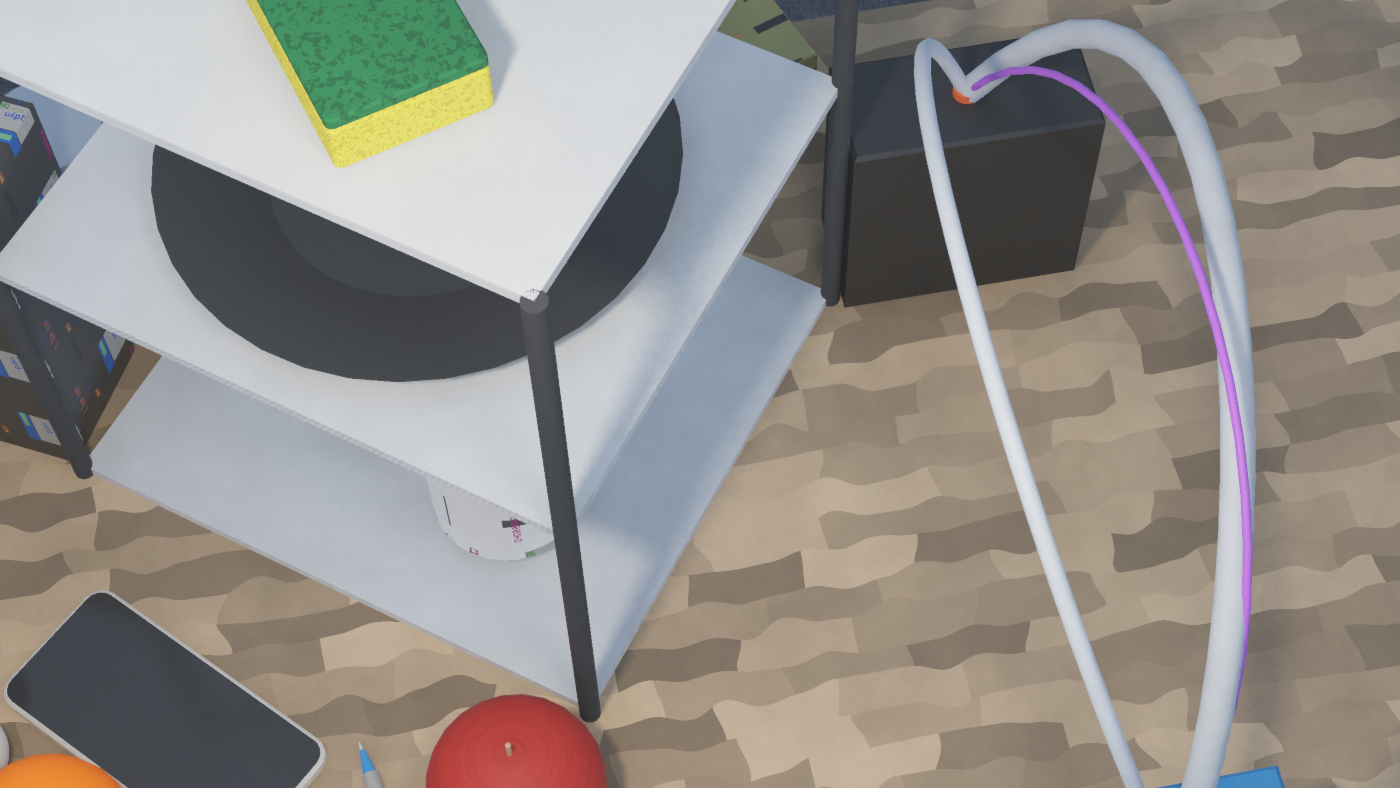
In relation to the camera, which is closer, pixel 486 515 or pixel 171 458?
pixel 486 515

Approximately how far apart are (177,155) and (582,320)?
20.8 centimetres

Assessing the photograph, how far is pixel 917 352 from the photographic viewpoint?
1284 millimetres

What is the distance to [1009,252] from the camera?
4.198 feet

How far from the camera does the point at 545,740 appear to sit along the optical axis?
1096mm

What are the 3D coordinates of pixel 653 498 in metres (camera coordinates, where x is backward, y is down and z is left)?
(-1.236, 0.053, 0.024)

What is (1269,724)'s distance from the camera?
1.175m

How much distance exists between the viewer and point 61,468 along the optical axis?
1256 mm

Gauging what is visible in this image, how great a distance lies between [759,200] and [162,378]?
36.2 cm

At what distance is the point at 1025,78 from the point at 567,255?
0.405 m

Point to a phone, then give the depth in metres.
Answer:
(155, 707), 1.179 metres

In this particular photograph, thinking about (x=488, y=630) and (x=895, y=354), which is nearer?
(x=488, y=630)

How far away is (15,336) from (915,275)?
1.508 ft

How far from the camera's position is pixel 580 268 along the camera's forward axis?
1.074 metres

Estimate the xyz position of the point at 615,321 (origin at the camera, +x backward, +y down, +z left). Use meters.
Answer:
(-1.074, -0.032, 0.037)

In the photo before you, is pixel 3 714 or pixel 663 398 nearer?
pixel 3 714

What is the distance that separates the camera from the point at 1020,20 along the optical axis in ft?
4.582

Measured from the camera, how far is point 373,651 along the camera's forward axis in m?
1.201
